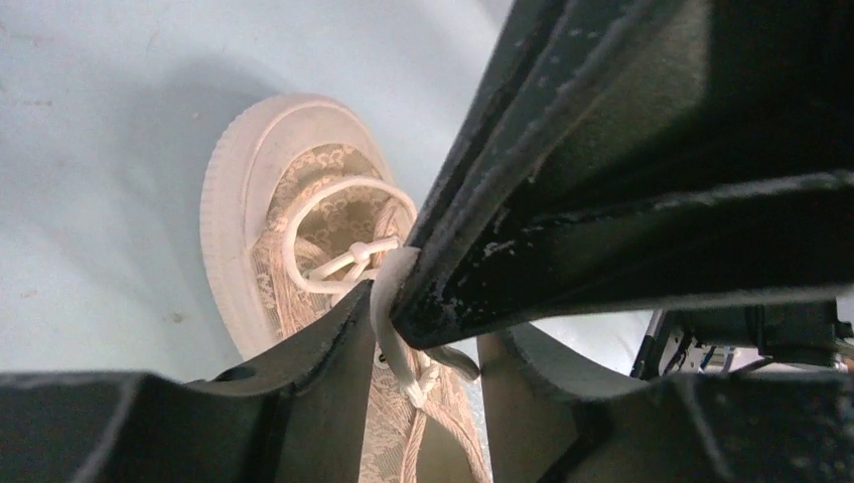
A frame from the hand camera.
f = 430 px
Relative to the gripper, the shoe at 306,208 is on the left.
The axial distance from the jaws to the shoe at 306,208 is 1.9 inches.
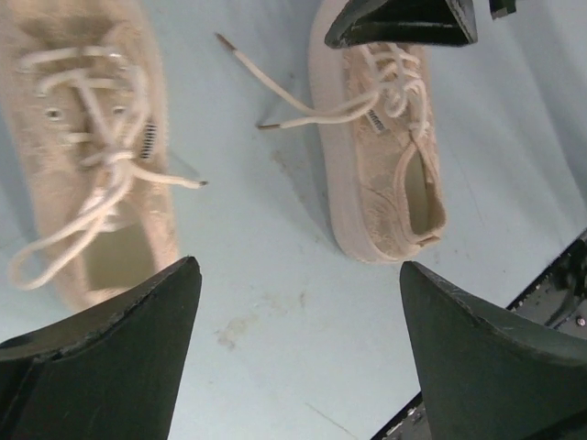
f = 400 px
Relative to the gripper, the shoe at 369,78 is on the right.
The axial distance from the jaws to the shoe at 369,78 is 7.8 inches.
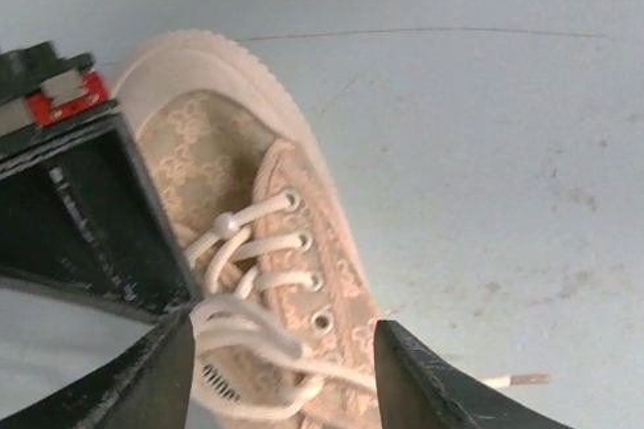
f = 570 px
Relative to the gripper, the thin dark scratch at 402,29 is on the right.
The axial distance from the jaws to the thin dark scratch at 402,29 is 6.5 inches.
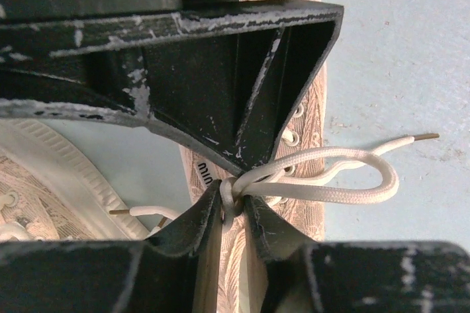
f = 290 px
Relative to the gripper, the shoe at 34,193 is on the left.
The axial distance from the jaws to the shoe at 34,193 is 0.4 inches.
